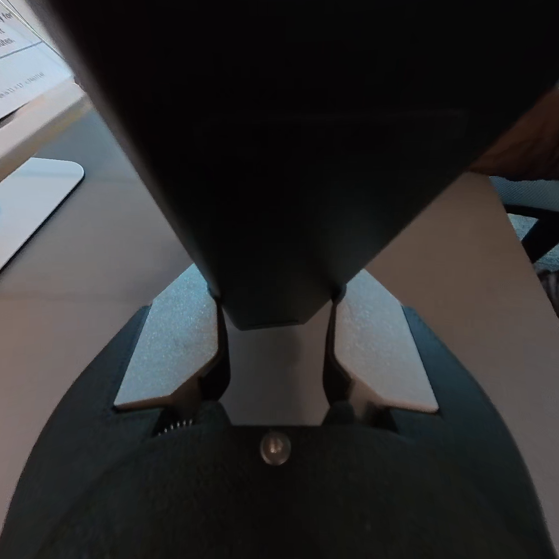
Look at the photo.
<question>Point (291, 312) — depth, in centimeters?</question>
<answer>Around 11.5 centimeters.</answer>
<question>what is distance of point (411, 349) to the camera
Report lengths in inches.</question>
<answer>Around 3.0 inches.</answer>
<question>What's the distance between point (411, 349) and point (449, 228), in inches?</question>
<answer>Around 9.3 inches.</answer>
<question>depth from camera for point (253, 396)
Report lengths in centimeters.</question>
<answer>Around 16.5 centimeters.</answer>
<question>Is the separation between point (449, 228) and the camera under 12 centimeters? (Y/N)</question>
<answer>N.</answer>
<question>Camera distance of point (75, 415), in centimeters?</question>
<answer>Around 5.9 centimeters.</answer>
